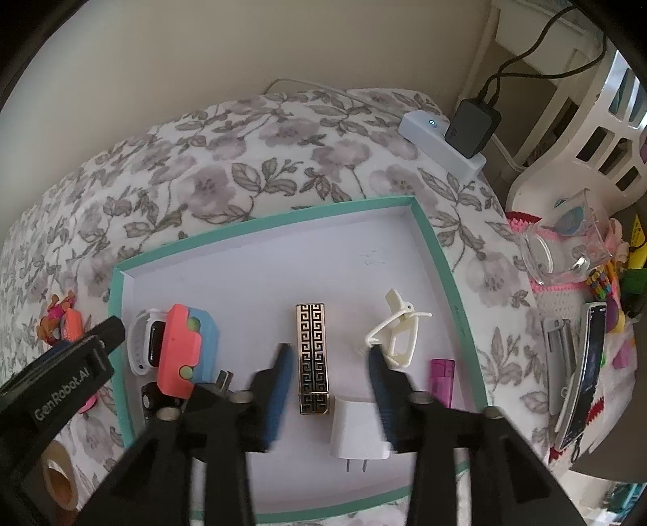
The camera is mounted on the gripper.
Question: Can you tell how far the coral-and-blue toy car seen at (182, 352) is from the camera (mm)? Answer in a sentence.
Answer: Relative to the camera, the coral-and-blue toy car seen at (182, 352) sits at a depth of 160 mm.

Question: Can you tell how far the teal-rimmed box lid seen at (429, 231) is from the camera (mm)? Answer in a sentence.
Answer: Relative to the camera, the teal-rimmed box lid seen at (429, 231) sits at a depth of 197 mm.

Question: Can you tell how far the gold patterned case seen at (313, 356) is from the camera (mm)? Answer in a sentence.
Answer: Relative to the camera, the gold patterned case seen at (313, 356) sits at a depth of 171 mm.

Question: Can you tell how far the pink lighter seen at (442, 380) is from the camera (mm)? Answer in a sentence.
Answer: Relative to the camera, the pink lighter seen at (442, 380) sits at a depth of 172 mm.

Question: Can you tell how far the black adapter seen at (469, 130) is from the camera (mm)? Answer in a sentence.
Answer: Relative to the camera, the black adapter seen at (469, 130) sits at a depth of 201 mm.

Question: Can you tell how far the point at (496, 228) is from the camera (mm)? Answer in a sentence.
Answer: Relative to the camera, the point at (496, 228) sits at a depth of 236 mm.

